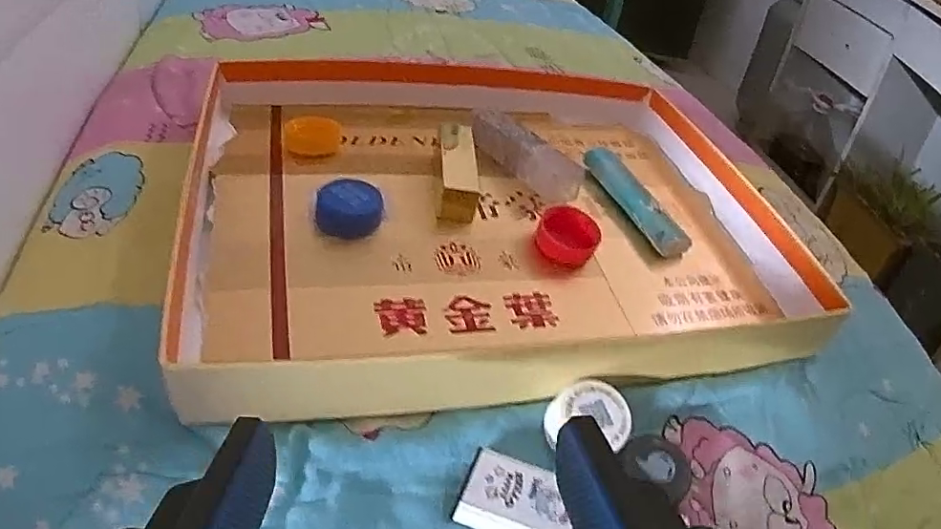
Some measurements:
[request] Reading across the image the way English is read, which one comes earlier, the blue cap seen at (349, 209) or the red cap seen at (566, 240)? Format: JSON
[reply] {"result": "the blue cap"}
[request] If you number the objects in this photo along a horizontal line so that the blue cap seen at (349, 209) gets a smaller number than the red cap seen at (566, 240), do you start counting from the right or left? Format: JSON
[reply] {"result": "left"}
